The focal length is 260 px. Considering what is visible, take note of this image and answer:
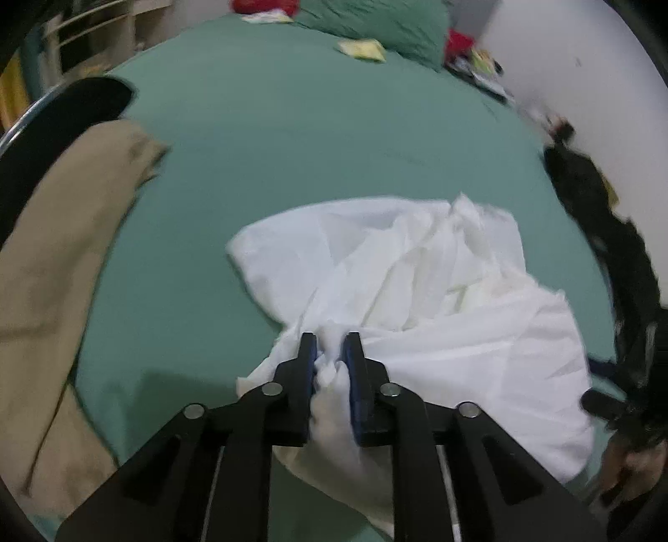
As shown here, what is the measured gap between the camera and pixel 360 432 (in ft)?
0.205

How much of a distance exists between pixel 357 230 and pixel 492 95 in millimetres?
1293

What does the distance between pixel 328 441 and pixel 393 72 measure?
725 mm

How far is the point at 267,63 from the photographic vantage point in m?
0.350

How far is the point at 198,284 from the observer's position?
15.3 cm

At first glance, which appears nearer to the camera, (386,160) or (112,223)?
(112,223)

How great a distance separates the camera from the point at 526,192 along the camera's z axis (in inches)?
14.38

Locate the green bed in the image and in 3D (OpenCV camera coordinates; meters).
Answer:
[292,133], at (-0.042, -0.150, 0.247)

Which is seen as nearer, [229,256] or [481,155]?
[229,256]

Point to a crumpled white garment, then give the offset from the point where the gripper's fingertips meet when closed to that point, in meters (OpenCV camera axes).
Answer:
(439,300), offset (0.078, -0.015, 0.042)

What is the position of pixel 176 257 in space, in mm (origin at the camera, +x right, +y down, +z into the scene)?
(-107, -11, 156)

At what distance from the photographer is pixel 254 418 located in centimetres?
6.1

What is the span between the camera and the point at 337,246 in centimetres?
17.9

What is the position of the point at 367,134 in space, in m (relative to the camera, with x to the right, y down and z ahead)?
(0.045, -0.170, 0.282)

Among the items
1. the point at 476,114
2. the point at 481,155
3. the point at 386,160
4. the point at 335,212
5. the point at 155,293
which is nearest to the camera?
the point at 155,293

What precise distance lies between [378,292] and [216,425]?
123 millimetres

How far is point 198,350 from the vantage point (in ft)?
0.444

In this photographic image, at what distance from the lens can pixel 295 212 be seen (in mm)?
186

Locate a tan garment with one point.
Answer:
(54, 259)

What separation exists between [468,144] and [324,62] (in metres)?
0.342
